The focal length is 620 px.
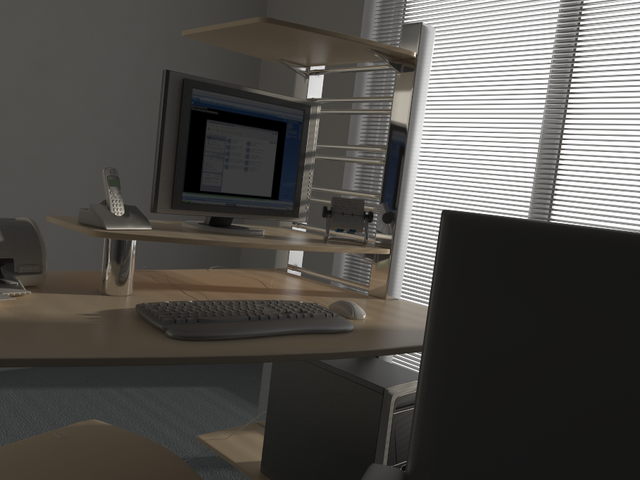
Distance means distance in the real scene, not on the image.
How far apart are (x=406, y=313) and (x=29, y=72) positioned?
218 cm

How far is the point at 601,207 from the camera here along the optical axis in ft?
8.16

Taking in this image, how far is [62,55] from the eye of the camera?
9.69ft

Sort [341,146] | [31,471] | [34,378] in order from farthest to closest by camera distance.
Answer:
1. [34,378]
2. [341,146]
3. [31,471]

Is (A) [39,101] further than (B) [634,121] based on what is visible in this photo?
Yes

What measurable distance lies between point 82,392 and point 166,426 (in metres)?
0.52

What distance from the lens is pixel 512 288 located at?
2.77ft

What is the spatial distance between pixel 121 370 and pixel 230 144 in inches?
73.1

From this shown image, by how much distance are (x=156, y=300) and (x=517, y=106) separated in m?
1.91

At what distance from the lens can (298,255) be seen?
89.8 inches

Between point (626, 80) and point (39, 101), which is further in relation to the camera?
point (39, 101)

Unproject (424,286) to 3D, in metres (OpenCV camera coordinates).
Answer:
(0.49, 0.22, 2.94)

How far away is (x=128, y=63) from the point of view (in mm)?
3185

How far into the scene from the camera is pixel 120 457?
1.65 m

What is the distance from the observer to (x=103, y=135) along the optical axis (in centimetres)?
315

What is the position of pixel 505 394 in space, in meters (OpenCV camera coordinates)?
(0.24, 0.20, 0.80)

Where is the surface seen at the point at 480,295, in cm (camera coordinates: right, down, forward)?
(22, 8, 85)

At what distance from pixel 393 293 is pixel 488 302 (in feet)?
3.61

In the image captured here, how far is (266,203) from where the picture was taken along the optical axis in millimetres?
1853

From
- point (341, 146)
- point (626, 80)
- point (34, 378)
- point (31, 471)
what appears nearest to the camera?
point (31, 471)

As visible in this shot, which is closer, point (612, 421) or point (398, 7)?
point (612, 421)

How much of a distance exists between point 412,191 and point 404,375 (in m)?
0.56

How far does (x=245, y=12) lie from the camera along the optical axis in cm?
363
